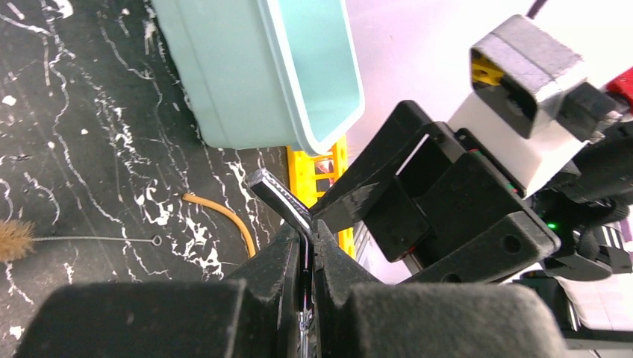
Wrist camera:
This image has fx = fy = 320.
Q: I'd like the distance from the camera to the surface at (418, 156).
A: about 21 cm
Q: I'd like the distance from the camera to the surface at (117, 137).
A: about 28 cm
Q: I'd like the distance from the camera to the surface at (295, 190).
A: about 54 cm
Q: I'd like the distance from the camera to the surface at (315, 160).
A: about 59 cm
Q: I'd like the distance from the camera to the surface at (599, 160).
A: about 18 cm
Q: I'd like the distance from the camera to the surface at (60, 261).
A: about 23 cm
Q: Can you tell how far the surface at (453, 207) is from the camera?
A: about 18 cm
